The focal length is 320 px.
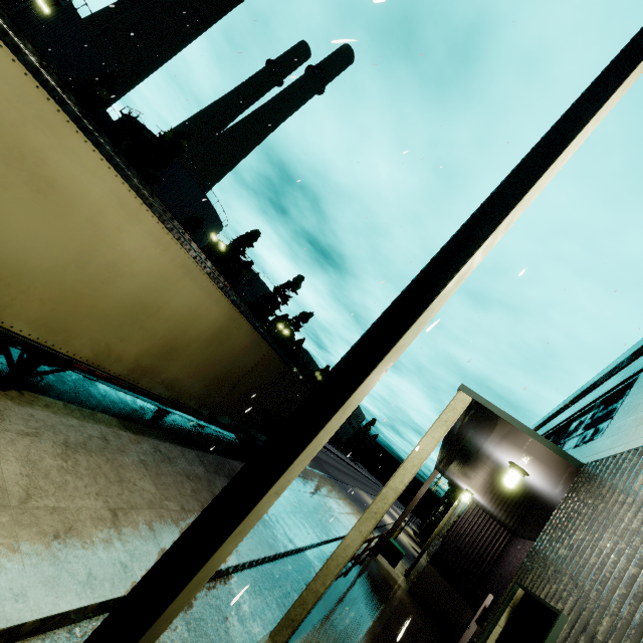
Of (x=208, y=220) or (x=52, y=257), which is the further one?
(x=208, y=220)

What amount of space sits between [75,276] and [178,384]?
131 inches

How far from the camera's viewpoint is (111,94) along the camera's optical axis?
94.6 feet

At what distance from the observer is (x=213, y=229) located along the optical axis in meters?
47.7

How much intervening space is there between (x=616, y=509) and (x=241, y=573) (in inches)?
249

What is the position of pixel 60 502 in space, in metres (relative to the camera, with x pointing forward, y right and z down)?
(4.06, -3.29, 2.29)

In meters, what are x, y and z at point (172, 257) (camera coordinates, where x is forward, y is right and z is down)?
(5.50, -2.55, -1.09)

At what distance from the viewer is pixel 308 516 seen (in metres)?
12.4

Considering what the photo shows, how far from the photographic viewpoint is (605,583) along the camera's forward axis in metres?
2.59

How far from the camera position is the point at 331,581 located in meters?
4.93

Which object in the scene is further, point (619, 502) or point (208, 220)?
point (208, 220)

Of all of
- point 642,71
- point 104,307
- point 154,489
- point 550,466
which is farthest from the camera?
point 154,489

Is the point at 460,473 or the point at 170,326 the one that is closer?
the point at 170,326

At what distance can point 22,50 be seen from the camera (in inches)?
126

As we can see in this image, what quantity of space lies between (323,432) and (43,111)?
4611mm

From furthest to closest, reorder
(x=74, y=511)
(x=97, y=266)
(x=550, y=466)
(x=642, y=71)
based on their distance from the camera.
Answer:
(x=550, y=466), (x=97, y=266), (x=74, y=511), (x=642, y=71)

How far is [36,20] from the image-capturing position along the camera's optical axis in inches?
1032

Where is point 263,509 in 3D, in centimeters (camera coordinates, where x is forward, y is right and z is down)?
(151, -27, 88)

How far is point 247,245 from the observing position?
2178 inches

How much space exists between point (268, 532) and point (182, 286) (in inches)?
261

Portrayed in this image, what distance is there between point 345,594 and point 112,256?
9643 mm

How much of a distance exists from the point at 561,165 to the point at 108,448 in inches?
289

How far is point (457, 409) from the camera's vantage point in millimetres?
5684
